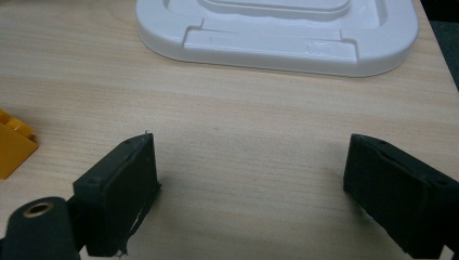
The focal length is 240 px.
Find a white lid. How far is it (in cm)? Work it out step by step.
Position in the image: (282, 37)
Edges: (142, 38), (415, 38)
Span in pixels = 415 − 142 = 273 px
Actual span ≈ 15.1 cm
Depth = focal length × actual span / span in pixels = 240 × 15.1 / 273 = 13.3 cm
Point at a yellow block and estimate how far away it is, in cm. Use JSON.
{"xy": [13, 148], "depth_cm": 10.0}
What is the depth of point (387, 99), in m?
0.121
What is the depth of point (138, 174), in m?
0.069
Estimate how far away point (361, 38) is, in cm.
12.5
